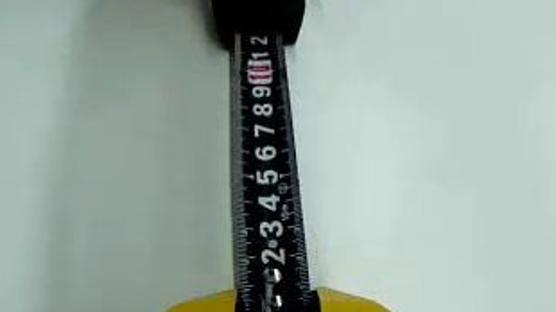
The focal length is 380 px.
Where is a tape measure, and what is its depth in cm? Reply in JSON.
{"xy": [271, 273], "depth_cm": 11.7}
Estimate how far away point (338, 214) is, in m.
0.142
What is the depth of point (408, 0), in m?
0.209
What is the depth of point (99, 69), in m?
0.186
